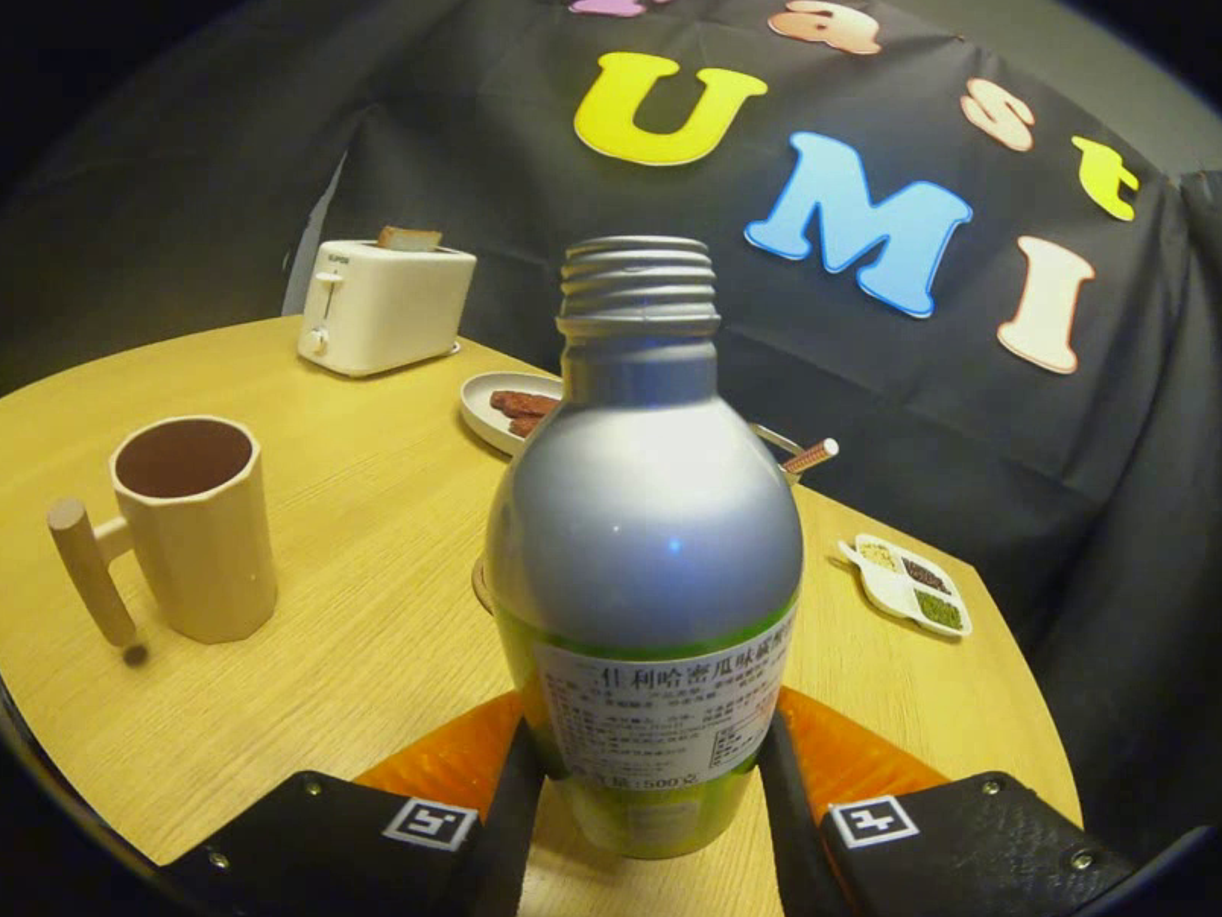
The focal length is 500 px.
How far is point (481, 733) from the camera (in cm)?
11.0
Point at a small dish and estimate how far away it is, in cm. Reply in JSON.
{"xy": [906, 583], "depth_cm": 47.0}
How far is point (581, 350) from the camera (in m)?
0.082
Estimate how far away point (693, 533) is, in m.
0.077
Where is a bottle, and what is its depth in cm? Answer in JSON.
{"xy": [642, 533], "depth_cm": 7.6}
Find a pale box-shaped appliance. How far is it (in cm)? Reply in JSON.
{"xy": [385, 294], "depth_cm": 45.5}
